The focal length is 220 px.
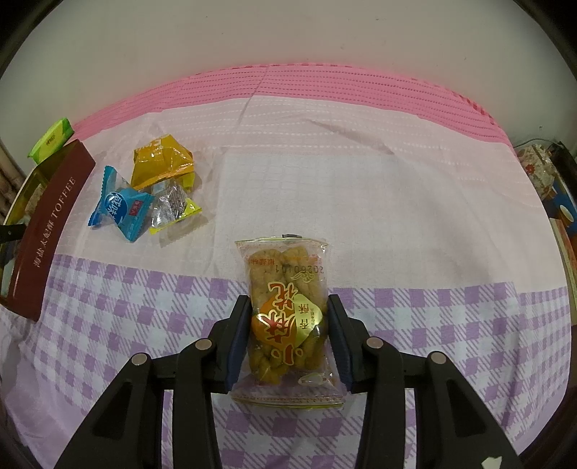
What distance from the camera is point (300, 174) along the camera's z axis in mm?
161

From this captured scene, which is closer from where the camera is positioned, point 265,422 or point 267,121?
point 265,422

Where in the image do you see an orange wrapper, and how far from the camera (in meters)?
[162,162], 0.139 meters

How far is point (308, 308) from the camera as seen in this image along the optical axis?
0.096m

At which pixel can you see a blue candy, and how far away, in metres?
[122,209], 0.119 metres

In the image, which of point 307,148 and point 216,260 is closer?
point 216,260

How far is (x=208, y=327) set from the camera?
0.360 feet

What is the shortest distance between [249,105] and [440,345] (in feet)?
0.934

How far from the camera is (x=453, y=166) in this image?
16.6 cm

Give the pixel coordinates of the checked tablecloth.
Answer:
(396,188)

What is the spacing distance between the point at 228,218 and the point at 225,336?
0.084 metres

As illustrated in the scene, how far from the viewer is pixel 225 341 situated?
76mm

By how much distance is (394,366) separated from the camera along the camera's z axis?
0.061 metres

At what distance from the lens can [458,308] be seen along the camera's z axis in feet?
0.347

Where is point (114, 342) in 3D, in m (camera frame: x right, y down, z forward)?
(-0.112, 0.064, 0.102)

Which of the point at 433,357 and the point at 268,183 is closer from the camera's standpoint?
the point at 433,357

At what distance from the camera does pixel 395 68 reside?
0.256 m

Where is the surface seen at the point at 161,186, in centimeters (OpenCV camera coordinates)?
(-8.8, -4.1, 13.5)

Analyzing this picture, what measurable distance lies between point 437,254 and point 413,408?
0.323 ft

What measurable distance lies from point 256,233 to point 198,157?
0.103m
